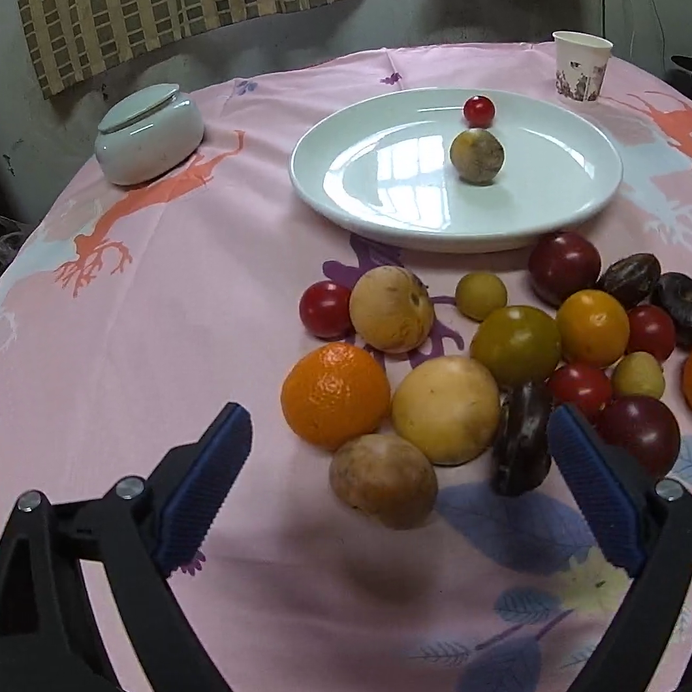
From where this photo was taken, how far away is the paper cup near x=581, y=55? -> Roughly 34.9 cm.
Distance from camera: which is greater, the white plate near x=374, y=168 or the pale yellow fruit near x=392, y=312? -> The white plate.
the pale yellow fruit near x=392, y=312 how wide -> Roughly 4.2 cm.
